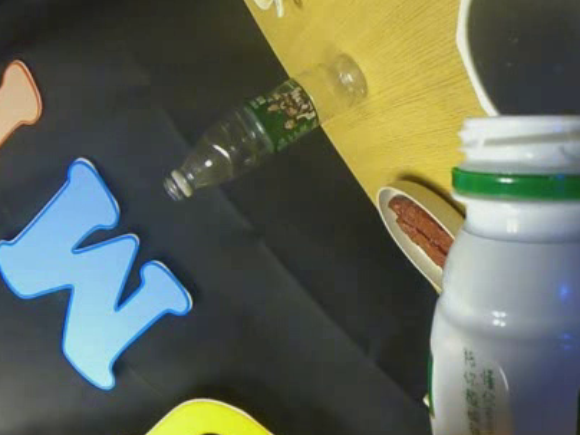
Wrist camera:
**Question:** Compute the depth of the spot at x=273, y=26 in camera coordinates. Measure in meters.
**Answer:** 0.65 meters

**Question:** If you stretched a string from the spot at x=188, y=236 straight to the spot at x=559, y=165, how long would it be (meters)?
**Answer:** 0.78 meters

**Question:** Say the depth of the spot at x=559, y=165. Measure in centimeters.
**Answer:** 7 centimeters

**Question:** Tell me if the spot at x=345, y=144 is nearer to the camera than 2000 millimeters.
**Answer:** Yep

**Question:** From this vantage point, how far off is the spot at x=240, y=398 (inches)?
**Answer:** 31 inches

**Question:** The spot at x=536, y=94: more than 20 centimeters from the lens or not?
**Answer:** Nope

